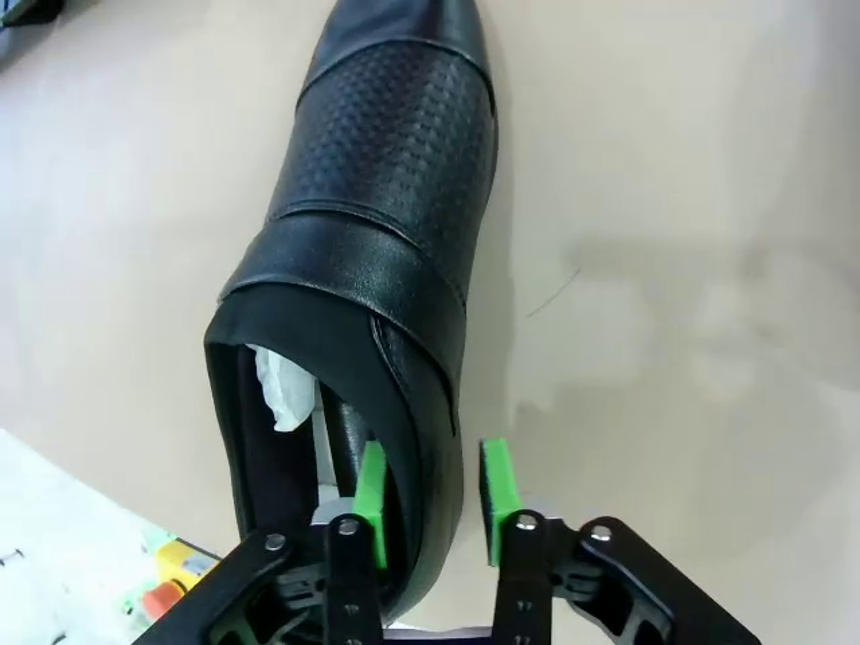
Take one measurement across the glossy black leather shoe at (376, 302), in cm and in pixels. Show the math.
Actual size ≈ 6.9 cm
Edges: (224, 288), (463, 311)
Size in pixels = √((463 − 224)² + (311 − 288)²) = 240 px
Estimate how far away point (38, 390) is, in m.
0.33
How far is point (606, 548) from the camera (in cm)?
9.3
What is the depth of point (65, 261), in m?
0.29
